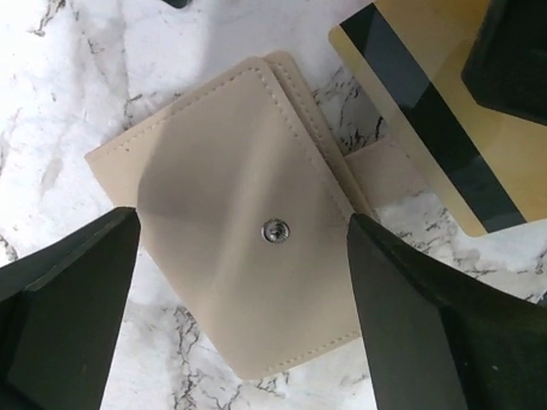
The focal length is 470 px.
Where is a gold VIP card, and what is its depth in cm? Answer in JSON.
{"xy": [502, 170], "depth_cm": 13.9}
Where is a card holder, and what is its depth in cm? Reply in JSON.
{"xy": [237, 170], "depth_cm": 14.8}
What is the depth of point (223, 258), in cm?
16.1
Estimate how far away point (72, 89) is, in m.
0.164
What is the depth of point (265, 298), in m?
0.165
